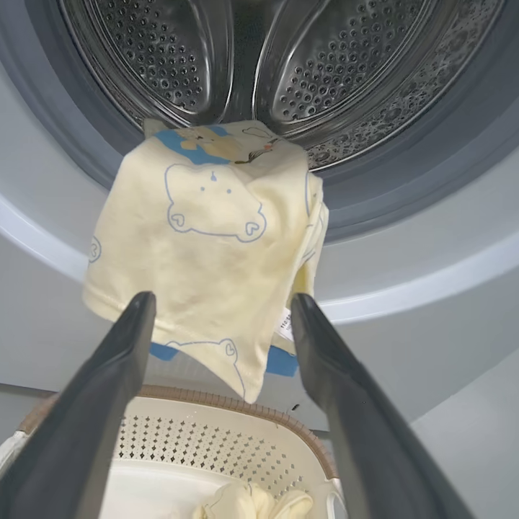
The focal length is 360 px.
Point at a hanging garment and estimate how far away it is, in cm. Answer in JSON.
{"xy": [207, 238], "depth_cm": 22.4}
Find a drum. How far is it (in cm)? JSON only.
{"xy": [264, 58], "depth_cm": 51.4}
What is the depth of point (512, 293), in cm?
26.6
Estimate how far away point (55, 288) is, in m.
0.26
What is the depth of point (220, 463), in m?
0.37
